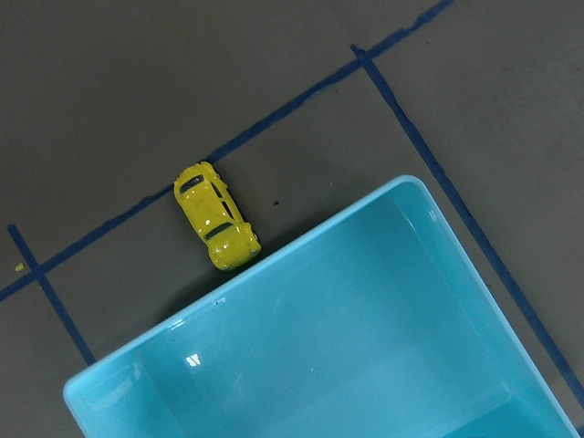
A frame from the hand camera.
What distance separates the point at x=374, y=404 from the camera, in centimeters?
The estimated depth of the point at x=374, y=404 from the camera is 40.9 cm.

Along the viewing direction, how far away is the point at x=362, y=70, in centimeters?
Relative to the camera, the point at x=362, y=70 sits at a depth of 41.0 cm.

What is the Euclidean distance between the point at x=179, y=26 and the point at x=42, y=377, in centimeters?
A straight line from the point at x=179, y=26 to the point at x=42, y=377 would be 39.2 cm long.

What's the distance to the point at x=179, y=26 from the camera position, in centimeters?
The picture puts the point at x=179, y=26 at a depth of 42.5 cm.

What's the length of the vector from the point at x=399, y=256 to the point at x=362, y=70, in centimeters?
Between the point at x=399, y=256 and the point at x=362, y=70, the distance is 18.4 cm.

